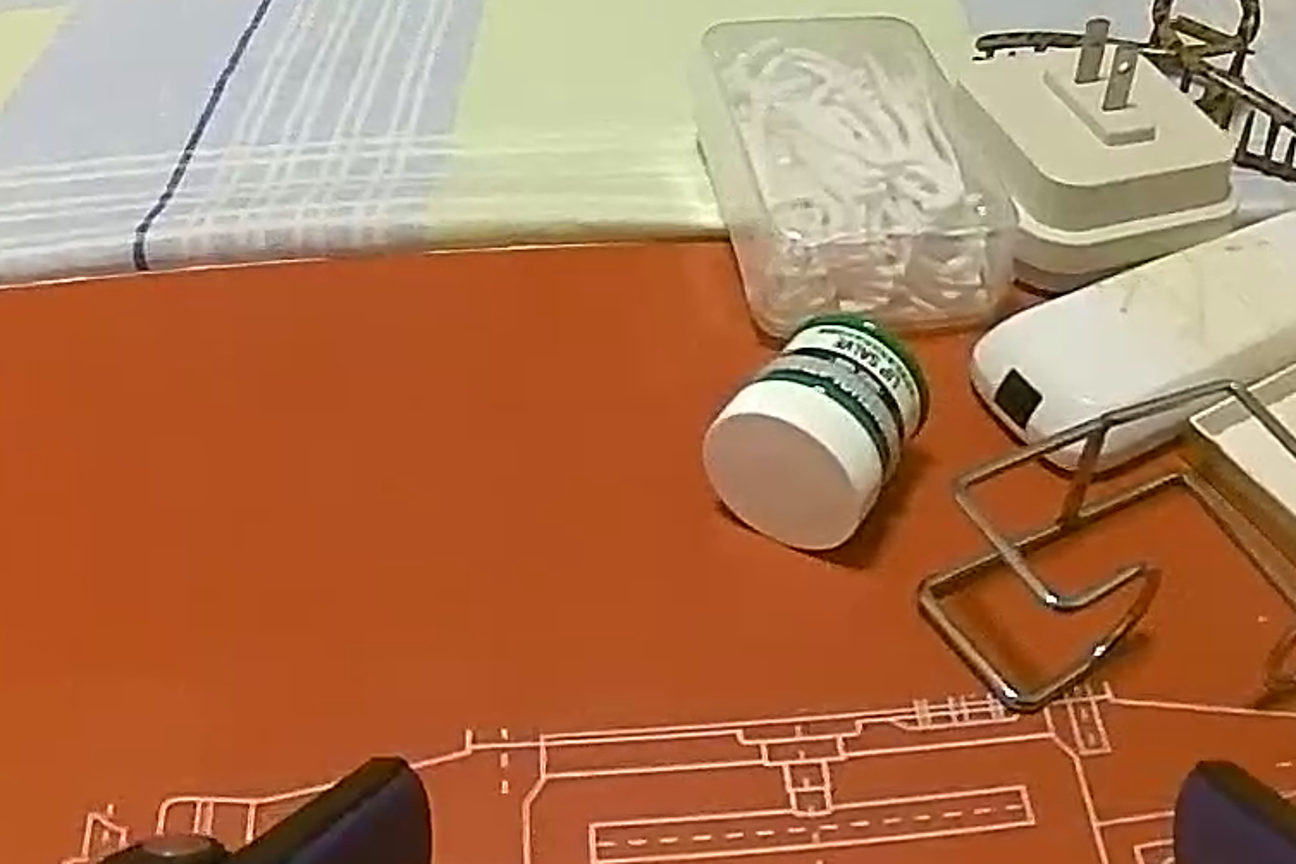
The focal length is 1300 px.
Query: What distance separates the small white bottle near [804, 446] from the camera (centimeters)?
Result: roughly 21.6 cm
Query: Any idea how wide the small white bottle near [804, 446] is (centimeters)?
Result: roughly 2.9 cm
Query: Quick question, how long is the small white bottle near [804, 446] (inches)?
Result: roughly 1.6 in
